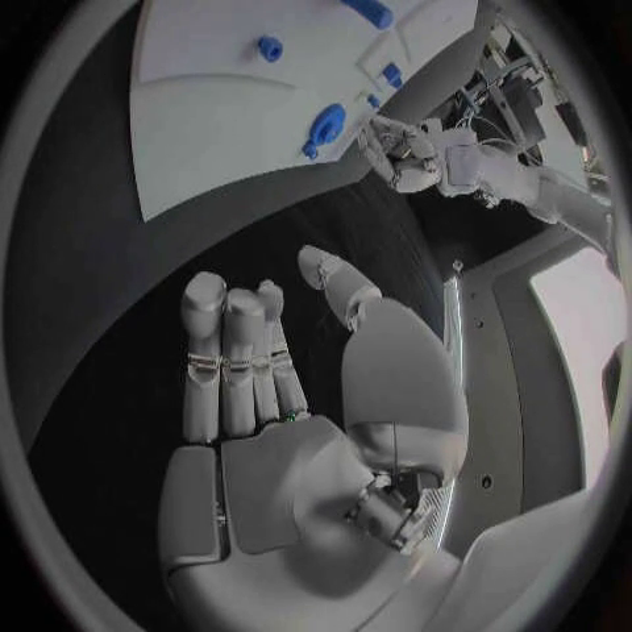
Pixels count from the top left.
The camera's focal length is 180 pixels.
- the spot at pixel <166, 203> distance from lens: 12.3 cm.
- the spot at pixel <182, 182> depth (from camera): 12.1 cm.
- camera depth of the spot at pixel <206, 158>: 12.3 cm.
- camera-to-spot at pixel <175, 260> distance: 21.4 cm.
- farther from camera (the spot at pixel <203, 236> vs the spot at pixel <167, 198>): The spot at pixel <203, 236>.
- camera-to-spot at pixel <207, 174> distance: 14.0 cm.
